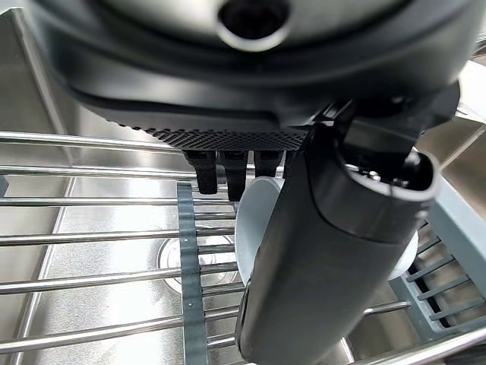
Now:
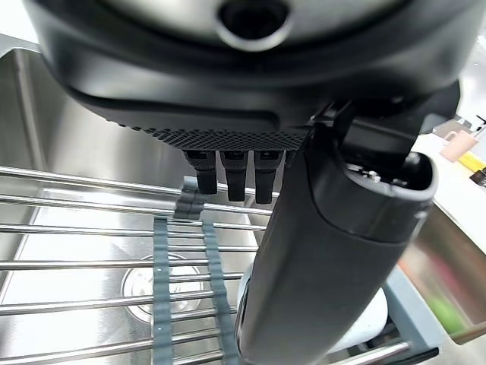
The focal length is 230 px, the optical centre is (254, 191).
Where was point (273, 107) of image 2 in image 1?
on the gripper
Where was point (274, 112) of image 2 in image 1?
on the gripper
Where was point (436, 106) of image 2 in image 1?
on the gripper
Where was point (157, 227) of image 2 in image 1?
[181, 194]
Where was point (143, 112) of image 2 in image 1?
on the gripper
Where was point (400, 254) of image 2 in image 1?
on the gripper
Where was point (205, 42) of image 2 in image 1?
on the gripper
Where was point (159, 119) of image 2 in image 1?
on the gripper
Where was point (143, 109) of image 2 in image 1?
on the gripper
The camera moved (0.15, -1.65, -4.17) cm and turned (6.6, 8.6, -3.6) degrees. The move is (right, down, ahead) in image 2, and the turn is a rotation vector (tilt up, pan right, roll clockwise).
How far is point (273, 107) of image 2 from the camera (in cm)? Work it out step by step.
Same point in image 1: it moves with the camera, so can't triangulate
Estimated depth ≈ 6.0 cm
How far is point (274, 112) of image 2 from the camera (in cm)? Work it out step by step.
Same point in image 1: it moves with the camera, so can't triangulate
Estimated depth ≈ 6.2 cm
